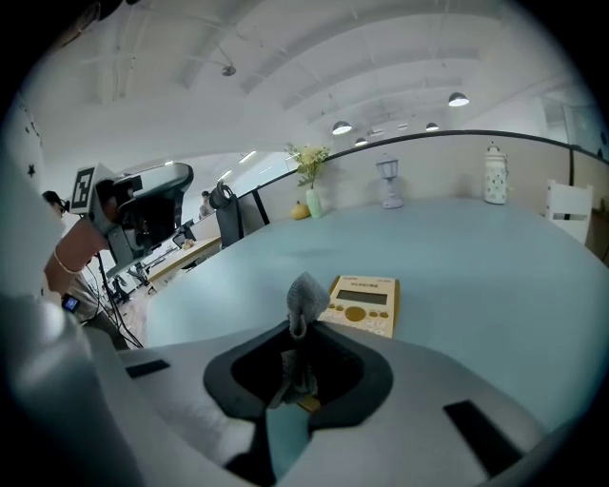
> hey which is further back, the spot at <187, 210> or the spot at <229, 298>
the spot at <187, 210>
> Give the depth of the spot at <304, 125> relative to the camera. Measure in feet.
about 12.6 feet
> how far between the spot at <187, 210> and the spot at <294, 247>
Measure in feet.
about 17.6 feet
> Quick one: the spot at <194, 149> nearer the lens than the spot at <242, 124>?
yes
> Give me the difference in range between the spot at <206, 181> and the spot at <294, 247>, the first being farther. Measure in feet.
about 11.4 feet
